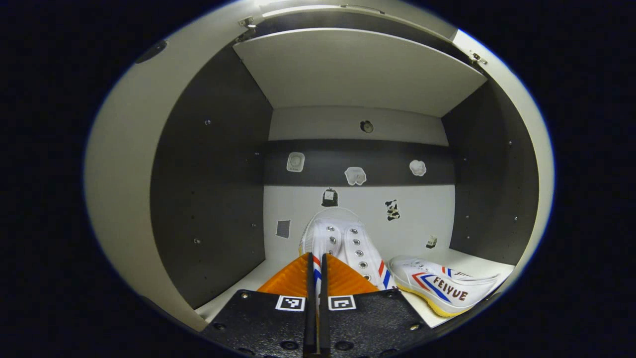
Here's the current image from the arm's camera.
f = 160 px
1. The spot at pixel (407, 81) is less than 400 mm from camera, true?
Yes.
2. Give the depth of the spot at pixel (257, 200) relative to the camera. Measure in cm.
Approx. 30.8 cm.
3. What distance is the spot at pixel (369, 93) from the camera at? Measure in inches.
Approx. 11.4 in.
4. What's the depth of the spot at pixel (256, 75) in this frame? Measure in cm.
Approx. 22.9 cm.
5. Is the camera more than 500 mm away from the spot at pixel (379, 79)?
No.
